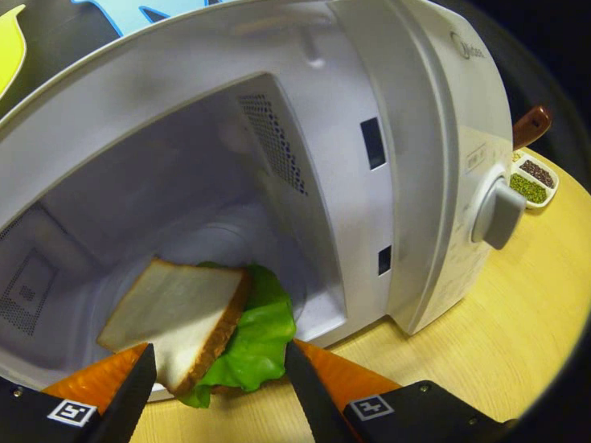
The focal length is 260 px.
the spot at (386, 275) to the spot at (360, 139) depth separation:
5.4 cm
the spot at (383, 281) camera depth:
15.5 cm
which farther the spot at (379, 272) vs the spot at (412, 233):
the spot at (379, 272)
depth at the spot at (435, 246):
11.5 cm
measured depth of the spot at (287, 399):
15.6 cm
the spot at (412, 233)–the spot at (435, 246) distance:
1.5 cm
